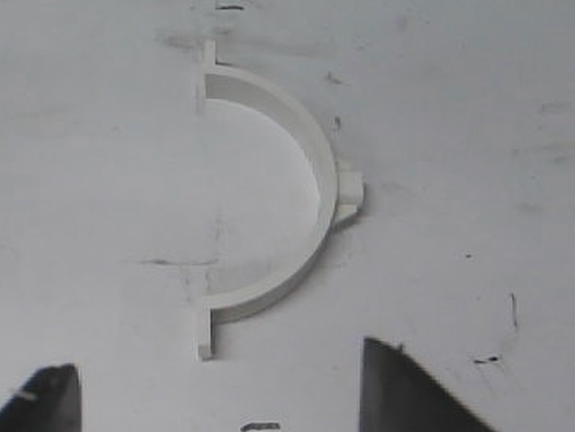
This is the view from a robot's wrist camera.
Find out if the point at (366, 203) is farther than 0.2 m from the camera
Yep.
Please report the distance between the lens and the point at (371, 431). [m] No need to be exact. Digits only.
0.11
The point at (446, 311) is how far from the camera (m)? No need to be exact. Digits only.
0.34
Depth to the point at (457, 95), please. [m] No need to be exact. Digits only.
0.40
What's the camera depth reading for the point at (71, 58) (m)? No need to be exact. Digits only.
0.39
